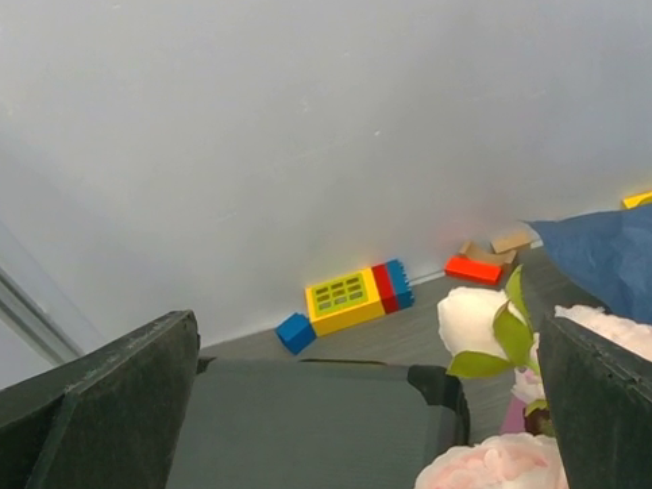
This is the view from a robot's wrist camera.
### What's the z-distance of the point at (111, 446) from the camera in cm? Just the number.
10.5

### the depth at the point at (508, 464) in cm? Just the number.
20.4

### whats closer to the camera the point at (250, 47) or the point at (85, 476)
point at (85, 476)

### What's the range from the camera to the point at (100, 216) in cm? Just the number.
71.0

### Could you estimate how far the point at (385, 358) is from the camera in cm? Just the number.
73.2

